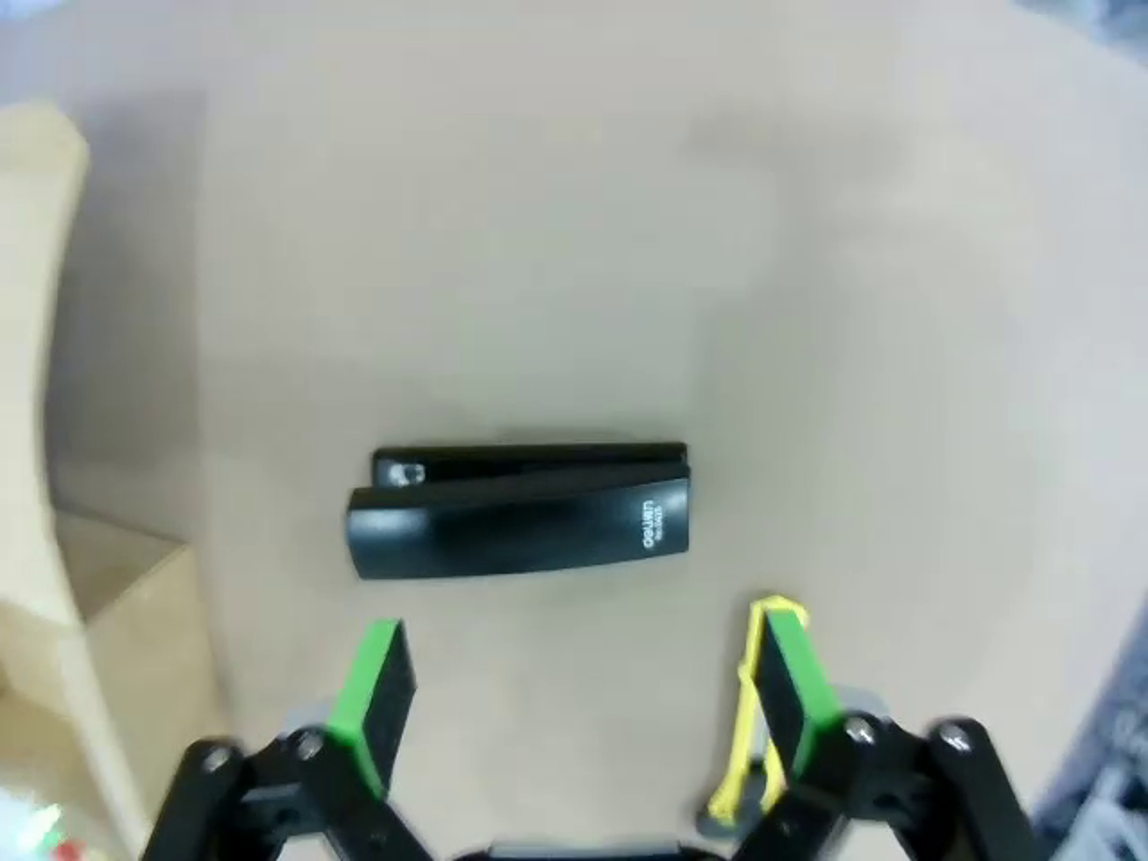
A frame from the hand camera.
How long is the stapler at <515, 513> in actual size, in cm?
approx. 11.0 centimeters

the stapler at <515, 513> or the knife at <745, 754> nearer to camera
the stapler

